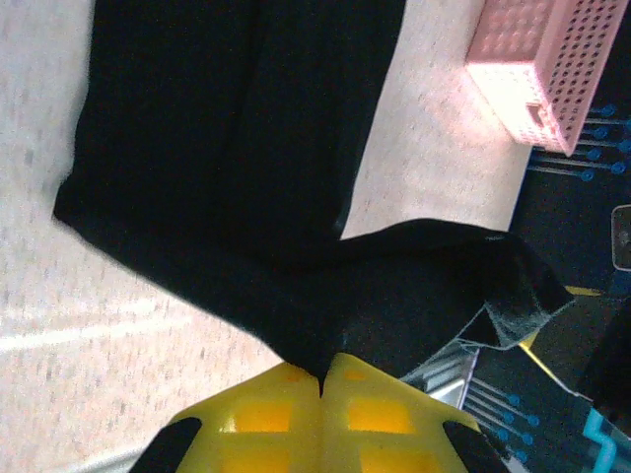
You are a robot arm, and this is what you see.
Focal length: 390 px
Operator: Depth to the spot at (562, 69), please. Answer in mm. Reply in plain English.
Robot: It's about 603 millimeters away.
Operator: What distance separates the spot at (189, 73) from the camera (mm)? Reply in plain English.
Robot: Roughly 229 millimeters from the viewpoint.
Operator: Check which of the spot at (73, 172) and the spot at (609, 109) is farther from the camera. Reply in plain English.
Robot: The spot at (609, 109) is further.
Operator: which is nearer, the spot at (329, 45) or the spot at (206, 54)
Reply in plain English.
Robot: The spot at (206, 54) is in front.
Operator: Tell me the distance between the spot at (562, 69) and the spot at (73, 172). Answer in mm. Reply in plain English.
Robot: ~697 millimeters
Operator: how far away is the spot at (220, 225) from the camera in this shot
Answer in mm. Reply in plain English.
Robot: The spot at (220, 225) sits about 262 millimeters away.
